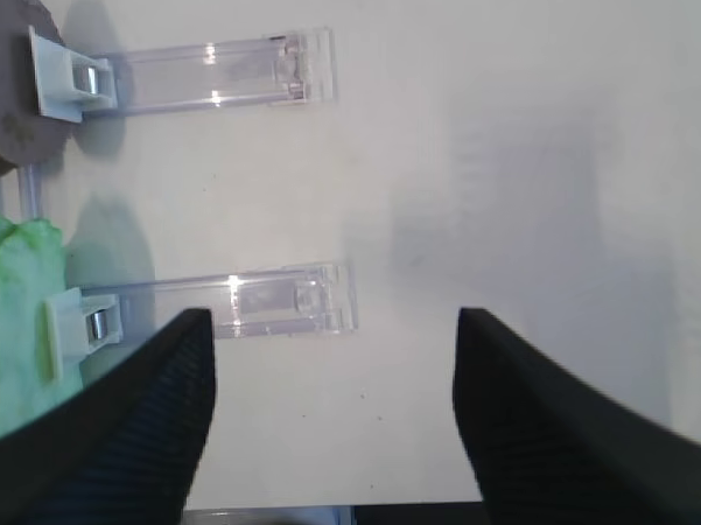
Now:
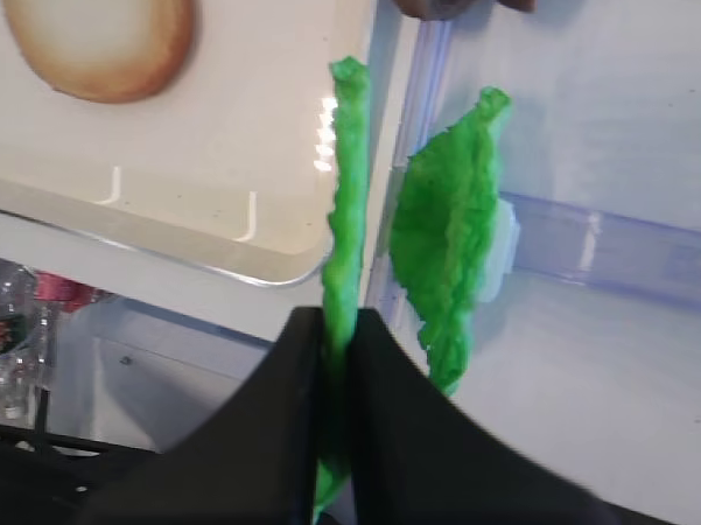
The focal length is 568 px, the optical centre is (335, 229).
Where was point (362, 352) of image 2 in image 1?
on the gripper
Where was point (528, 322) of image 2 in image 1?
hidden
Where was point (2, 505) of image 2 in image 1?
out of view
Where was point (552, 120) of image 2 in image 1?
[131, 223]
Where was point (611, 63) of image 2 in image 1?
[155, 172]
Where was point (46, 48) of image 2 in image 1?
out of view
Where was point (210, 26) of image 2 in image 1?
out of view
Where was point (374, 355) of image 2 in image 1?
on the gripper
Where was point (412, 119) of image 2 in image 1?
hidden
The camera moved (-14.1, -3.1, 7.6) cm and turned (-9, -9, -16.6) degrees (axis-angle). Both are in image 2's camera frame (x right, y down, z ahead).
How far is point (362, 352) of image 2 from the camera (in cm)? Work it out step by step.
Match in image 1: it moves with the camera, so can't triangulate
Estimated depth: about 9.7 cm
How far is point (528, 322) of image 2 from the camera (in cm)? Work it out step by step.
Match in image 1: hidden, so can't triangulate
Estimated depth: about 26.0 cm
